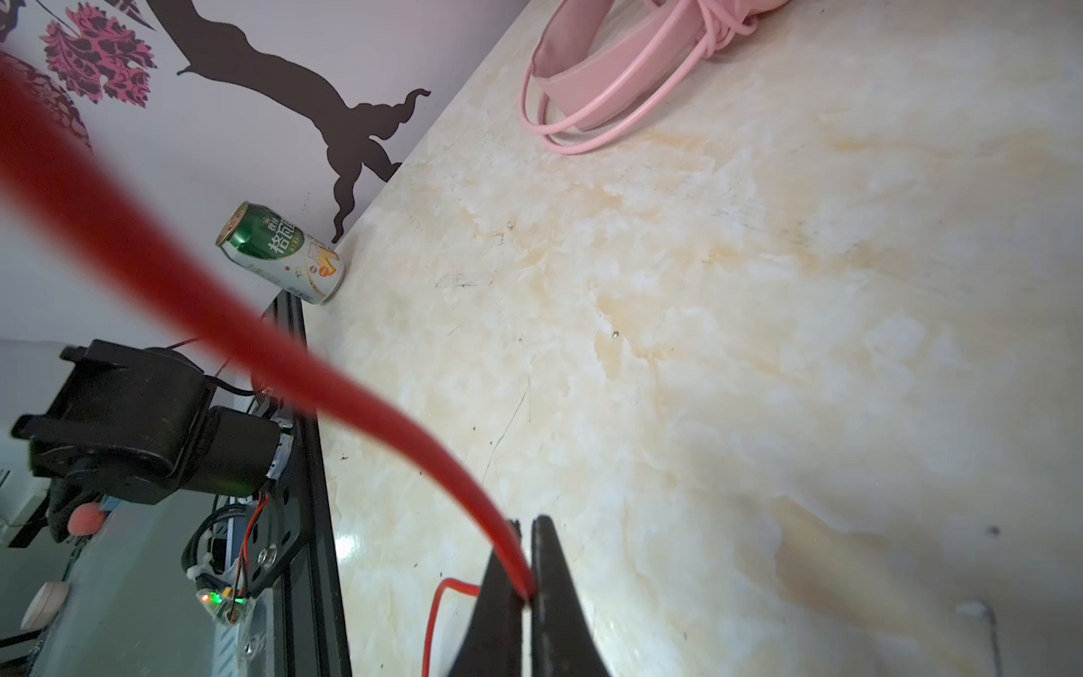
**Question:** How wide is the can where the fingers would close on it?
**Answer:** 0.062 meters

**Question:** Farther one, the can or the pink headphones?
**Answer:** the can

